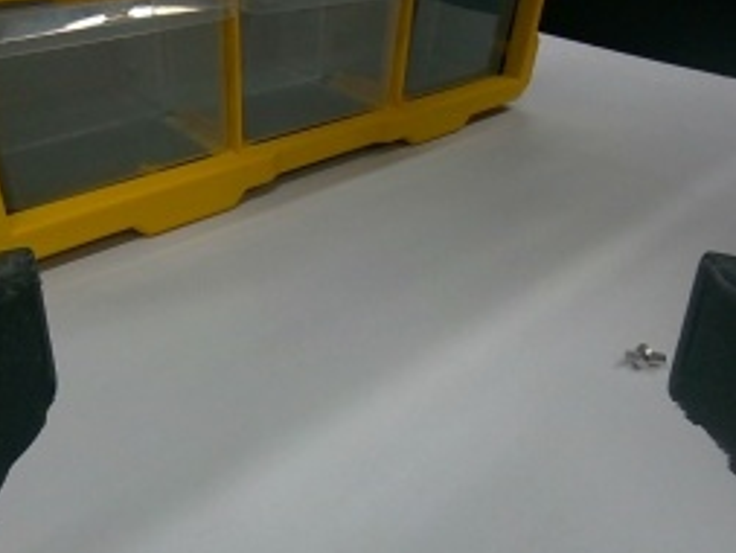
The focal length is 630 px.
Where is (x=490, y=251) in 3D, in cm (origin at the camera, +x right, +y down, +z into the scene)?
(5.9, -1.2, 31.5)

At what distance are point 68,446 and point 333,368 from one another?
9.5 centimetres

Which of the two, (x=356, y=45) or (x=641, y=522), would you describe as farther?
(x=356, y=45)

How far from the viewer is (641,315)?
0.924 feet

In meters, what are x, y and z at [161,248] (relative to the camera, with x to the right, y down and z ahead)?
(-0.097, -0.013, 0.289)

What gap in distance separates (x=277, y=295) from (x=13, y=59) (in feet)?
0.449

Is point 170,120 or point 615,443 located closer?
point 615,443

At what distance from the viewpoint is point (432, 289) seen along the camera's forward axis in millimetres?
284

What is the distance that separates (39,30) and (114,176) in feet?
0.244

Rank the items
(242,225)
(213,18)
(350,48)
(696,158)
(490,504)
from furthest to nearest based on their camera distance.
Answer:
(696,158)
(350,48)
(242,225)
(213,18)
(490,504)

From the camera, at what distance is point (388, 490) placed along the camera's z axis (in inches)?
7.55

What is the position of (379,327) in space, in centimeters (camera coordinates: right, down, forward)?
(0.4, 2.1, 25.8)

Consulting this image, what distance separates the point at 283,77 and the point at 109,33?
0.106 meters

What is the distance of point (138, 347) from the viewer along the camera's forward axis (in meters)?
0.233

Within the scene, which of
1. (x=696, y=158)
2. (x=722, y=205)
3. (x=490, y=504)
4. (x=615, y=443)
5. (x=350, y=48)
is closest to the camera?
(x=490, y=504)

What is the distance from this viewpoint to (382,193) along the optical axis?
35.6 centimetres

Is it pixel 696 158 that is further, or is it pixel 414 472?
pixel 696 158

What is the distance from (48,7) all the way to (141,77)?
2.01 inches

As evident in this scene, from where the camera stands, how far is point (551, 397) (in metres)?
0.233

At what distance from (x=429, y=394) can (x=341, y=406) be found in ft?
0.106

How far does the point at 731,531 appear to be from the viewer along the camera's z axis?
0.194 metres

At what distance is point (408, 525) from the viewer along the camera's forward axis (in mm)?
182

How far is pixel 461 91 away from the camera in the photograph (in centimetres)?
43.7
